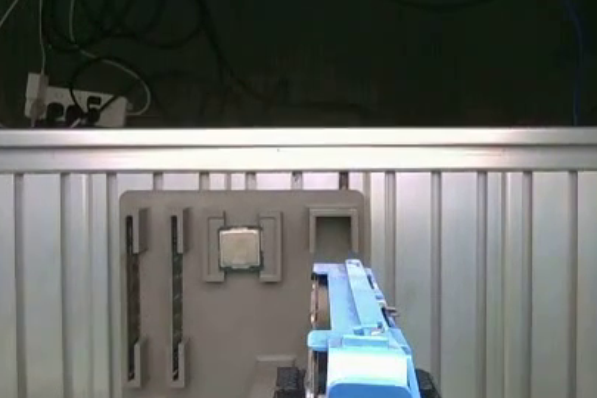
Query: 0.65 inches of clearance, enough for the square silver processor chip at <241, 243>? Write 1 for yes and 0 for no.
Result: 0
